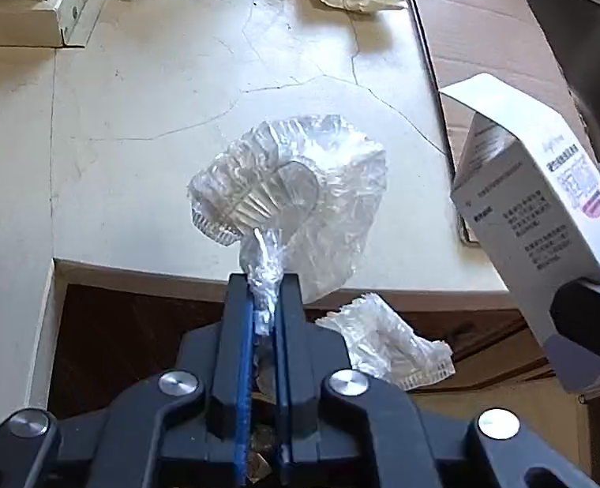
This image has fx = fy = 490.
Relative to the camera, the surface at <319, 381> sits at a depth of 88 mm.
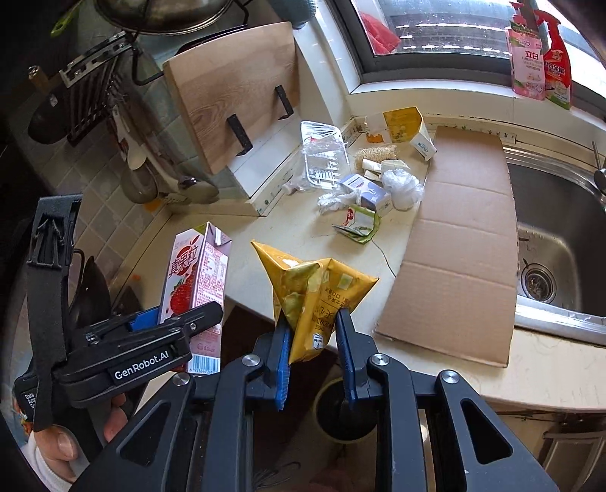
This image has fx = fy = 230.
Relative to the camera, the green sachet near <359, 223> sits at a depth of 403 mm.
